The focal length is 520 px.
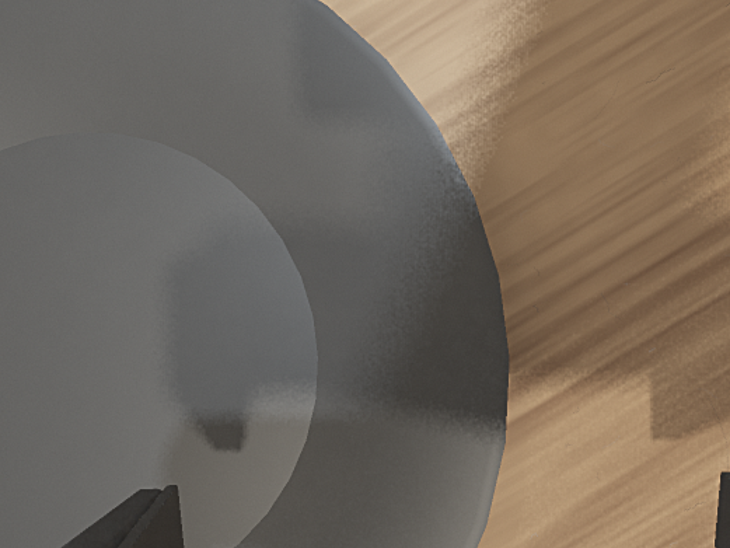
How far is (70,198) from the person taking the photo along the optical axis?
0.140 meters

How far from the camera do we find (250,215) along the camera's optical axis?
13.5 centimetres

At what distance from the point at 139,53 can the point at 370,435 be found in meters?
0.109

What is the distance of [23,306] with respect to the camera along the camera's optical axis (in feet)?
0.457

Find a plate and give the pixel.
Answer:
(208, 295)

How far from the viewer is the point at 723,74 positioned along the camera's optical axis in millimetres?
131

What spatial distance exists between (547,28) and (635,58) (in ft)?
0.078

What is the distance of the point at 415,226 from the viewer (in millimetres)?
120

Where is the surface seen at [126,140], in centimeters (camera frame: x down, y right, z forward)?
(-3.4, -6.1, 13.9)

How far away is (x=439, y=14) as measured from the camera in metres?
0.138

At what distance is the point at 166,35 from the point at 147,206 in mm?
42

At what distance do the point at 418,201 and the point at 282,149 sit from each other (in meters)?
0.037

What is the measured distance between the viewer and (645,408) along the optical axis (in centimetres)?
12.8

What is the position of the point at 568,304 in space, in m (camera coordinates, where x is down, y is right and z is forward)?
(0.008, 0.052, 0.131)

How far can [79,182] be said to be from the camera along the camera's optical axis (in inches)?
5.50
